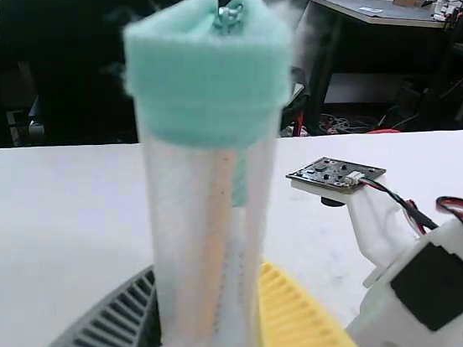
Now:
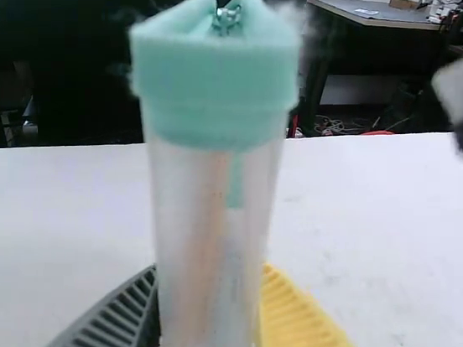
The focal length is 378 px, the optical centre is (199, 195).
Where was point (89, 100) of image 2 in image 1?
[93, 100]
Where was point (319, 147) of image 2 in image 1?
[324, 145]
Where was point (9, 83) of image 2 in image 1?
[14, 83]
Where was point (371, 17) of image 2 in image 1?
[375, 15]
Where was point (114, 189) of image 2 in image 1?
[119, 189]
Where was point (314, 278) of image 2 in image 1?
[320, 277]
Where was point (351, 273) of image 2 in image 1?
[357, 272]
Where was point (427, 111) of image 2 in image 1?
[432, 110]
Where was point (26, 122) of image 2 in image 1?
[32, 122]
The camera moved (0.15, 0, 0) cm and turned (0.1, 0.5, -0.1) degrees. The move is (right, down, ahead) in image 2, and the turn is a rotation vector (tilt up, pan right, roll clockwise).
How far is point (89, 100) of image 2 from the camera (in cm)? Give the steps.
Match in image 1: (93, 100)
Lens distortion: small
Without the rotation = (93, 100) rotated by (-0.1, -0.5, 0.1) degrees = (90, 100)
Shift in x = 90 - 89 = 1 px, too small to triangulate
Depth by eye ≈ 66.4 cm
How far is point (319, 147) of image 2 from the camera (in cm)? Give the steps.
Match in image 1: (324, 145)
Lens distortion: small
Without the rotation = (324, 145) rotated by (-0.1, -0.5, 0.1) degrees = (320, 146)
Shift in x = 320 - 319 = 1 px, too small to triangulate
Depth by eye ≈ 50.9 cm
